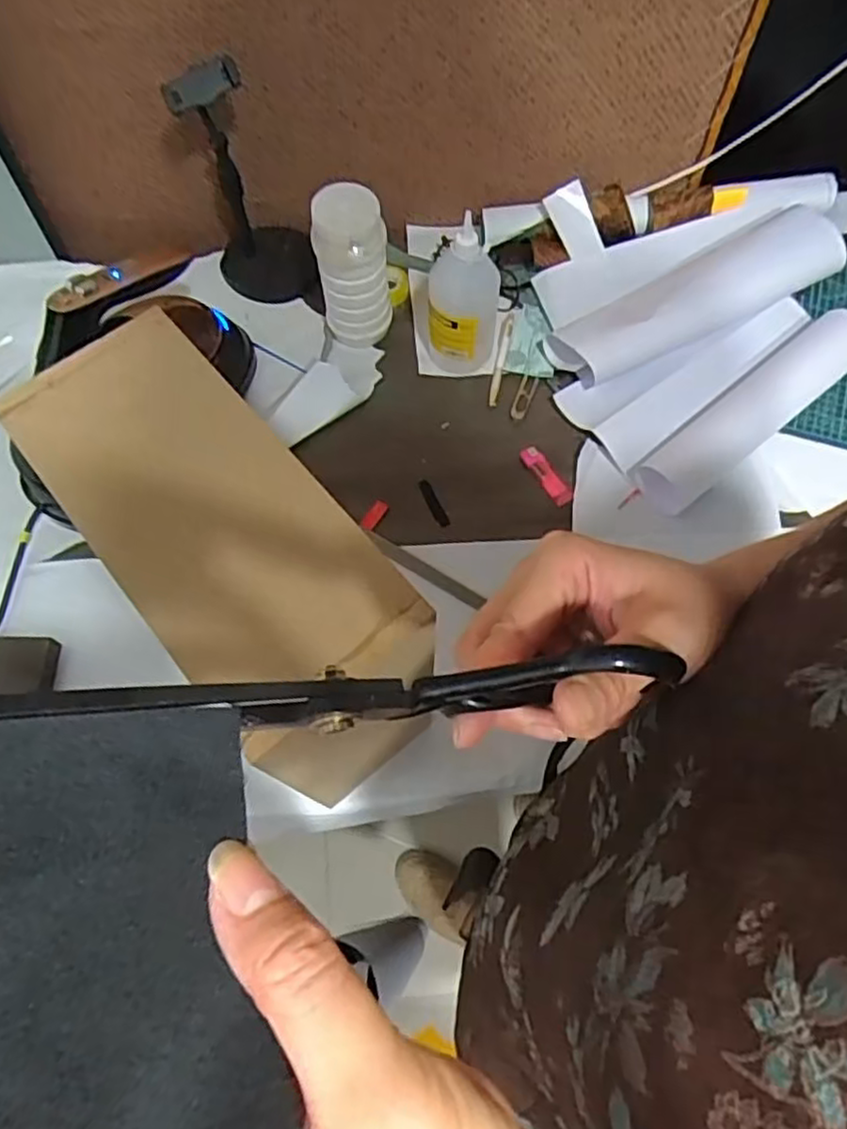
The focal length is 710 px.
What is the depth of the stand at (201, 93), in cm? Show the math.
Edges: (202, 61), (283, 303)
Real span ≈ 29.2 cm
Apparent span = √((283 - 202)² + (303 - 61)²) = 255 px
Depth = focal length · real span / apparent span = 710 · 29.2 / 255 = 81.3 cm
